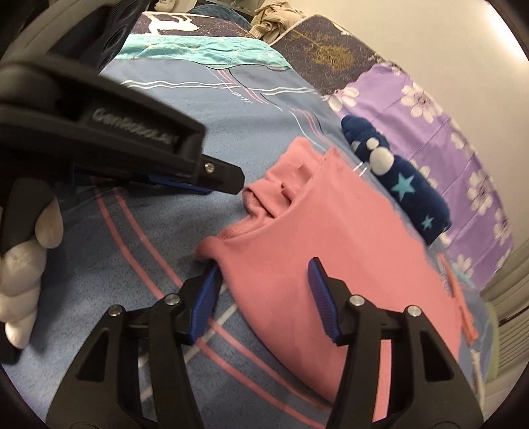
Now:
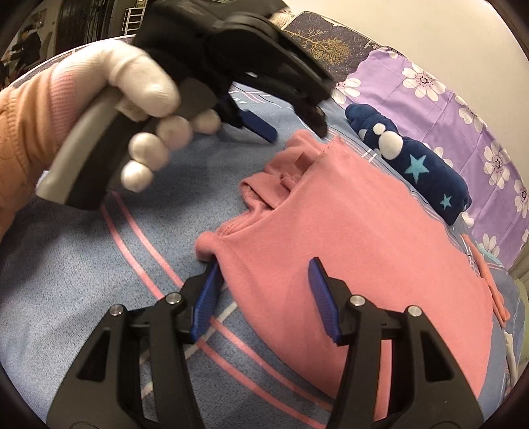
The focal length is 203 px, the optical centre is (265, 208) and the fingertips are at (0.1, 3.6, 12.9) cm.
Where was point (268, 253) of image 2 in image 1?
[268, 258]
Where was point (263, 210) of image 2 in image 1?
[265, 217]
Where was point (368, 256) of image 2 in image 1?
[355, 267]
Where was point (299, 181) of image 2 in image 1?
[299, 192]
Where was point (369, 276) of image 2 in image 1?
[355, 285]
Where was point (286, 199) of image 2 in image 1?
[288, 209]
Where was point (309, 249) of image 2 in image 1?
[306, 257]
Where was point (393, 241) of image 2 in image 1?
[378, 255]
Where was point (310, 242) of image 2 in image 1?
[306, 250]
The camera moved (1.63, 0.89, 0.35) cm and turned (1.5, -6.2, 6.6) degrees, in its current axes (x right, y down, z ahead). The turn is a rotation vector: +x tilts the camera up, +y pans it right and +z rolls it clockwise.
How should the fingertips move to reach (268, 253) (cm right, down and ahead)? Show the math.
In image 1: (268, 258)
Lens distortion: small
Without the rotation = (268, 258) rotated by (-1.5, 6.2, -6.6) degrees = (296, 262)
Parallax in x = 296 − 268 = 28 px
Pixels from centre = 296 − 265 = 31 px
Depth = (focal length × move right − pixels from centre × move ahead) ÷ parallax = (203 × 1.63 − 31 × 0.35) ÷ 28 = (330.89 − 10.85) ÷ 28 = 320.04 ÷ 28 = 11.4 cm
Right of the camera = (x − centre x) × depth ÷ focal length = (268 − 265) × 11.4 ÷ 203 = 0.2 cm
Down from the camera = (y − centre y) × depth ÷ focal length = (253 − 208) × 11.4 ÷ 203 = 2.5 cm
Offset = (right, down, depth) − fingertips = (0.2, 2.5, 11.4) − (0.1, 3.6, 12.9) = (0.1, -1.1, -1.5) cm
Is that point where the fingertips would close? maybe
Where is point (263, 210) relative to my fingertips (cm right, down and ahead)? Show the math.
In image 1: (265, 217)
Lens distortion: small
Without the rotation = (265, 217) rotated by (-1.5, 6.2, -6.6) degrees = (288, 221)
Parallax in x = 288 − 263 = 25 px
Pixels from centre = 288 − 265 = 23 px
Depth = (focal length × move right − pixels from centre × move ahead) ÷ parallax = (203 × 1.63 − 23 × 0.35) ÷ 25 = (330.89 − 8.05) ÷ 25 = 322.84 ÷ 25 = 12.9 cm
Right of the camera = (x − centre x) × depth ÷ focal length = (263 − 265) × 12.9 ÷ 203 = -0.1 cm
Down from the camera = (y − centre y) × depth ÷ focal length = (210 − 208) × 12.9 ÷ 203 = 0.1 cm
Offset = (right, down, depth) − fingertips = (-0.1, 0.1, 12.9) − (0.1, 3.6, 12.9) = (-0.2, -3.5, 0.0) cm
Is that point where the fingertips would close? no
